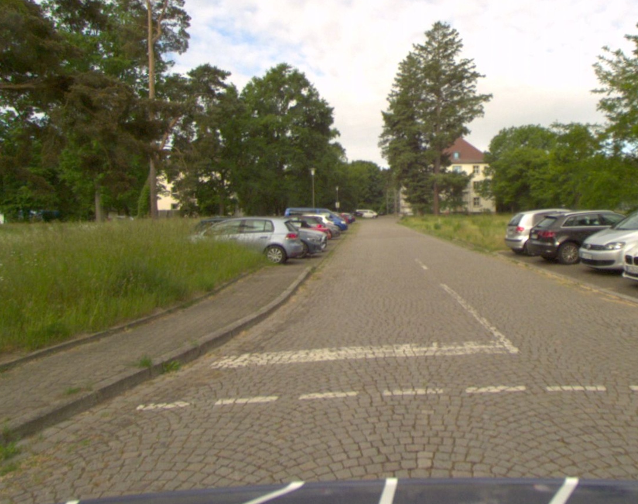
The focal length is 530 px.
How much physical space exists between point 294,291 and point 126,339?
437 cm

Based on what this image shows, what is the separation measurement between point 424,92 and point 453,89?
4.47m

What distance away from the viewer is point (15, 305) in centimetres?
720

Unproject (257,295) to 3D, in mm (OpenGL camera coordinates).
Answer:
(-1124, -842, -10872)

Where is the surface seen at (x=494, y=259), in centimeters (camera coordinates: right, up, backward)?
(617, -26, -1782)

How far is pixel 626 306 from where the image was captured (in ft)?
29.1

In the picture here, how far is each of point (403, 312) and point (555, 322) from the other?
2427mm

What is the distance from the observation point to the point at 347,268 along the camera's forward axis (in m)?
15.8

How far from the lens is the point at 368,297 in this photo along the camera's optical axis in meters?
10.6

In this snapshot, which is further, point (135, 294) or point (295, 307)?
point (295, 307)

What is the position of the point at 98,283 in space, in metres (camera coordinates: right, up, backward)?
(-3.02, -0.42, -8.09)

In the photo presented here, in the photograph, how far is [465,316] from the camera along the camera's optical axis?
8.29m

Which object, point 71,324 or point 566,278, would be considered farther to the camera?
point 566,278

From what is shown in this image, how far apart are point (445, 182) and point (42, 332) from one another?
69.5 metres

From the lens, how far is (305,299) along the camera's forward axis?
10973mm

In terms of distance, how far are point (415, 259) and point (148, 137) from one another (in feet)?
31.6

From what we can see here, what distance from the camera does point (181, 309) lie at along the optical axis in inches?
357

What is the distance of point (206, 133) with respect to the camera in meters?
63.1

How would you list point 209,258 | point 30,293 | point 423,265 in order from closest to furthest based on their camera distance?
point 30,293
point 209,258
point 423,265

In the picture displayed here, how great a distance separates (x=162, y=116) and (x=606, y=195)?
49.9 ft

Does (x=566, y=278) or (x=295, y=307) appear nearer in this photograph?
(x=295, y=307)

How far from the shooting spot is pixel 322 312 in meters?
9.47

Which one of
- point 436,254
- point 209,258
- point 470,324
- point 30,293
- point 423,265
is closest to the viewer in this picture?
point 30,293
